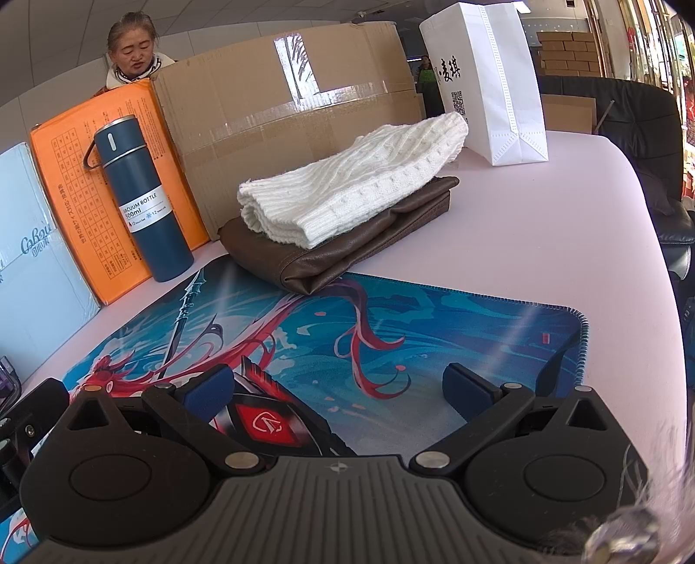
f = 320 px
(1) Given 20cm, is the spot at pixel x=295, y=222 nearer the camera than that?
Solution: Nope.
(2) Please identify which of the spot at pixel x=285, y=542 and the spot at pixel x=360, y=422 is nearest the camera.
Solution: The spot at pixel x=285, y=542.
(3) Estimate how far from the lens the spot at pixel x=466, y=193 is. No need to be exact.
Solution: 36cm.
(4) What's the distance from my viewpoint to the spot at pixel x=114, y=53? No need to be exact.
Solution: 65cm.
